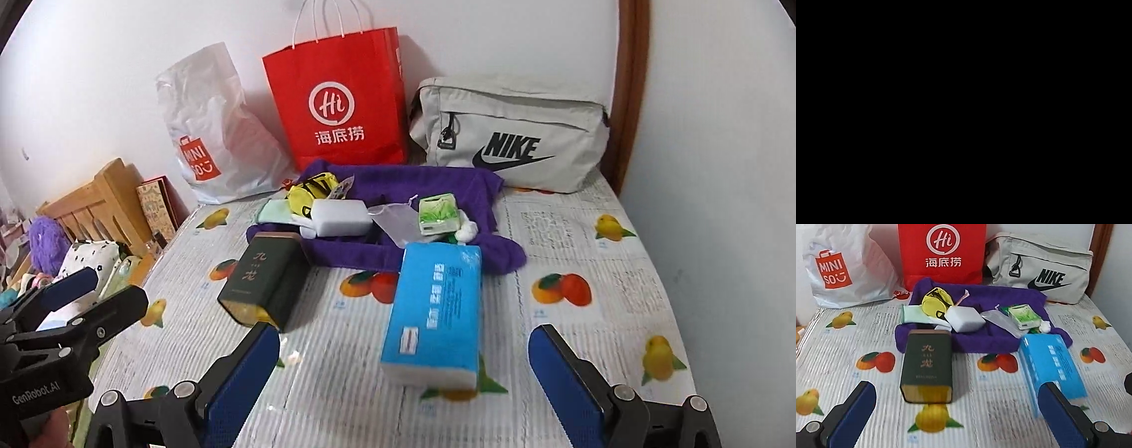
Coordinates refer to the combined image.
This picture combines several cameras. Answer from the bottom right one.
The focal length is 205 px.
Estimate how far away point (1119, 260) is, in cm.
55.7
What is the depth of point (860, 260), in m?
0.408
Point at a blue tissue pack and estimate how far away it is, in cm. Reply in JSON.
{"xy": [1052, 361], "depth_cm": 33.1}
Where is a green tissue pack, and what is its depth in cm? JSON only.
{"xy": [1023, 316], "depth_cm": 45.2}
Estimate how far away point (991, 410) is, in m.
0.323
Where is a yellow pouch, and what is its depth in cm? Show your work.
Location: (935, 301)
Opposite edges: (924, 295), (947, 310)
Size in pixels = √((947 − 924)² + (310 − 295)²) = 27 px
Real size ≈ 5.8 cm
Depth = focal length × real size ÷ size in pixels = 205 × 5.8 ÷ 27 = 44.0 cm
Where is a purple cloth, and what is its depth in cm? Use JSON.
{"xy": [987, 340], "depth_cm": 40.0}
